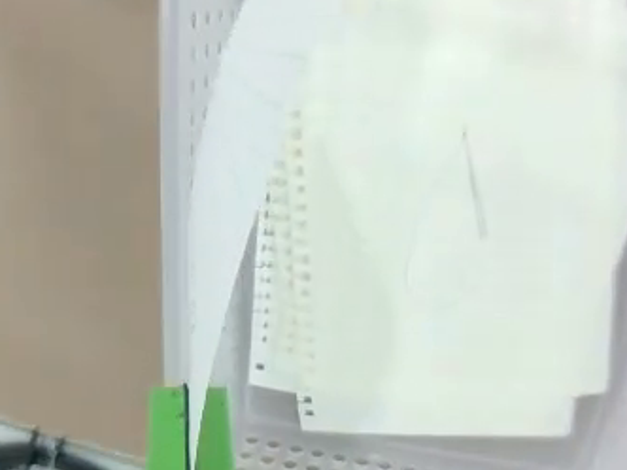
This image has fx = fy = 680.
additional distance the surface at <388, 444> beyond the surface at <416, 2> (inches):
3.2
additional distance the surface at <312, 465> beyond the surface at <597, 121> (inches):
2.7
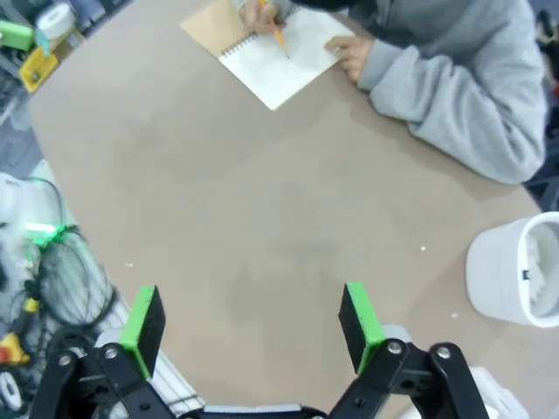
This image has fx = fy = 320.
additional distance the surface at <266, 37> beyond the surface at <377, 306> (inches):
3.2
